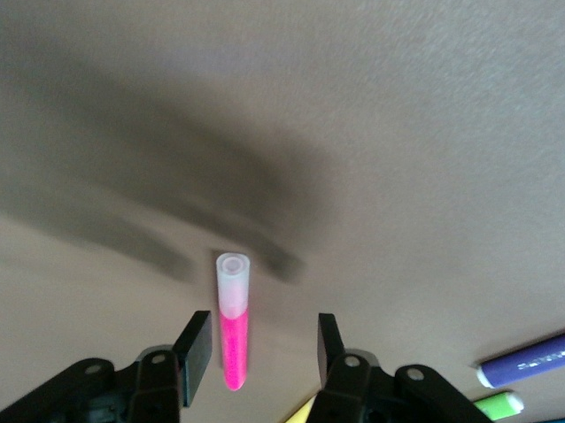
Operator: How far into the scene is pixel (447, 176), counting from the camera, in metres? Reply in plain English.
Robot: Relative to the camera, pixel (447, 176) sits at a depth of 0.132 m.
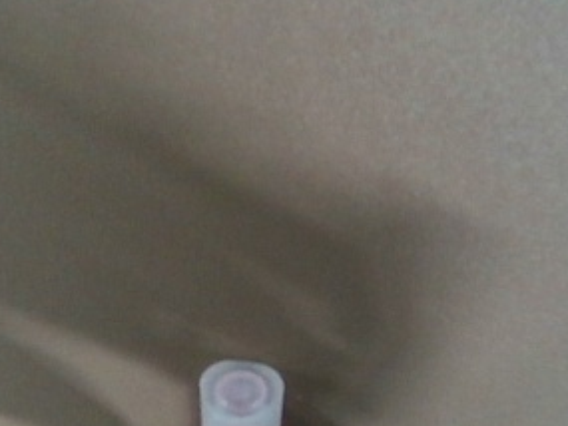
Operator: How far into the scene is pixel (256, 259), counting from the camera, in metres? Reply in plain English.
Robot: Relative to the camera, pixel (256, 259) sits at a depth of 0.129 m.
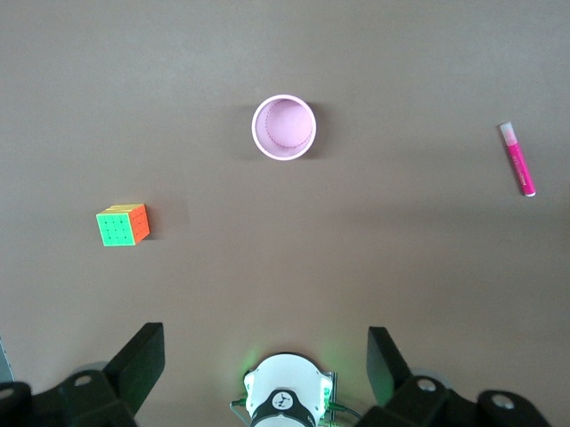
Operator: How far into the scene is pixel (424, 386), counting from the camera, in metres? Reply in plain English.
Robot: Relative to the camera, pixel (424, 386) sits at a depth of 0.103 m.
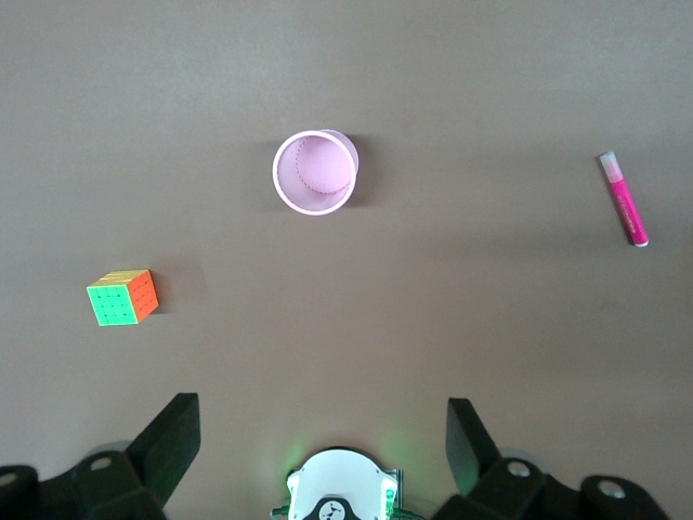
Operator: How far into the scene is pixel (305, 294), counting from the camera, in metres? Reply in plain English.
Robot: Relative to the camera, pixel (305, 294) sits at a depth of 0.602 m.
